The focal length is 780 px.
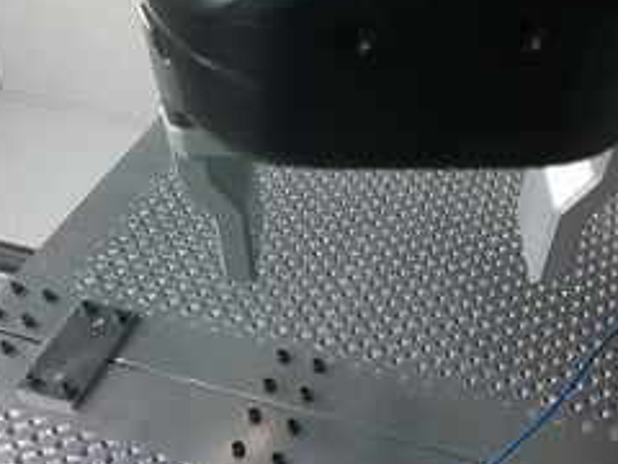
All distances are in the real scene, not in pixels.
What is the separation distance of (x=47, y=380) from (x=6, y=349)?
0.180 feet

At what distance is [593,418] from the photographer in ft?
1.90

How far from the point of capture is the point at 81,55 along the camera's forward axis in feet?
6.61

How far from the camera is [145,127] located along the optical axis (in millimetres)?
2103

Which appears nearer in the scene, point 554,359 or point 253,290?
point 554,359

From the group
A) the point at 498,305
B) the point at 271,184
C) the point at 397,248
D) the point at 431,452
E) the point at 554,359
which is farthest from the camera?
the point at 271,184

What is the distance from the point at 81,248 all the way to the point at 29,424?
19.0cm

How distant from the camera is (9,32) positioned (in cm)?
205.0

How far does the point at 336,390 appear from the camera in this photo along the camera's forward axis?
23.62 inches

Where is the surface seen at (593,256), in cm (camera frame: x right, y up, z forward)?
(26.2, -2.3, 71.4)

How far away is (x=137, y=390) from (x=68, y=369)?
0.06 metres

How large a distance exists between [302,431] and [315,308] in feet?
0.41

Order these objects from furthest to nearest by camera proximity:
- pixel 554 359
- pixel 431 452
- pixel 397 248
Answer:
pixel 397 248, pixel 554 359, pixel 431 452

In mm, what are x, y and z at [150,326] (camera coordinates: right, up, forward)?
(-131, -78, 652)

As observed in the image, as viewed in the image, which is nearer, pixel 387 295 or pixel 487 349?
pixel 487 349

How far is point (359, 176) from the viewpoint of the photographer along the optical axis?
808 millimetres

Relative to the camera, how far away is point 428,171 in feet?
2.78

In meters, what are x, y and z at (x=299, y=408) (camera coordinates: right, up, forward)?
(-0.007, -0.133, 0.587)

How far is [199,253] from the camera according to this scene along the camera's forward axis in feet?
2.36

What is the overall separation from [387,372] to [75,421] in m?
0.24

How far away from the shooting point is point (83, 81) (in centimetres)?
206.9

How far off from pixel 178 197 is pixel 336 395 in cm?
28.7

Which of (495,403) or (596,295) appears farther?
(596,295)
